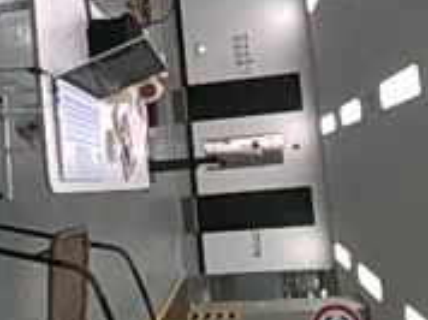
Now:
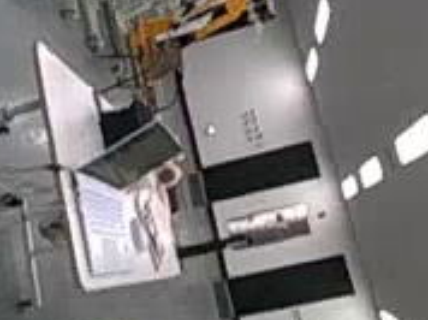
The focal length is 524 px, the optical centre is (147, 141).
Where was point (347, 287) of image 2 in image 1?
[308, 217]
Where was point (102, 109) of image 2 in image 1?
[91, 16]
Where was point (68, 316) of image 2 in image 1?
[36, 213]
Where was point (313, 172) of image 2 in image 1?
[296, 104]
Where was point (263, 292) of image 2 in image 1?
[228, 212]
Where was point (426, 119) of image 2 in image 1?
[413, 68]
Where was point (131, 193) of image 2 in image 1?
[110, 104]
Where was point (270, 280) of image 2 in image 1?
[237, 202]
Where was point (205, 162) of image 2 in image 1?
[191, 80]
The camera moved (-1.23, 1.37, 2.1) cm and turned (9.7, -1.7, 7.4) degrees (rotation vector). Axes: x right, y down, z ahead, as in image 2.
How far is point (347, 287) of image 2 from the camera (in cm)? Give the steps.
Same point in image 1: (308, 217)
Lens distortion: small
Without the rotation = (308, 217) rotated by (-9.7, 1.7, -7.4) degrees = (346, 288)
Shift in x = 346 - 347 = -1 px, too small to triangulate
Depth by eye: about 833.0 cm
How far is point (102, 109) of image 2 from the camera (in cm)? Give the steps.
Same point in image 1: (91, 16)
Lens distortion: small
Without the rotation = (91, 16) rotated by (-9.7, 1.7, -7.4) degrees = (98, 114)
Shift in y = 114 - 109 = 5 px, too small to triangulate
Depth by eye: about 164.6 cm
